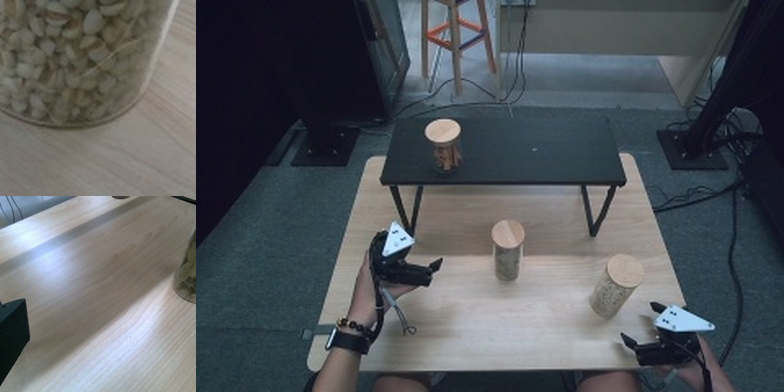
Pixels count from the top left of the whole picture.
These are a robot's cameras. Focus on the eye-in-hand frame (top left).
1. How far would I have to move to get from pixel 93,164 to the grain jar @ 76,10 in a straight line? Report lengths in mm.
51 mm
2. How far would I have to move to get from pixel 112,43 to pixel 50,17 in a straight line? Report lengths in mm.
19 mm
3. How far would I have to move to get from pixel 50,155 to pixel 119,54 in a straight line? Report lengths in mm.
39 mm
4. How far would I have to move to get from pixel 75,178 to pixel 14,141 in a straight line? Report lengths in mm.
24 mm
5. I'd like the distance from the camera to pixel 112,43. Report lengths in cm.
12.2 cm
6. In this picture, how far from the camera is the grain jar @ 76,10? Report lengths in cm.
11.2 cm
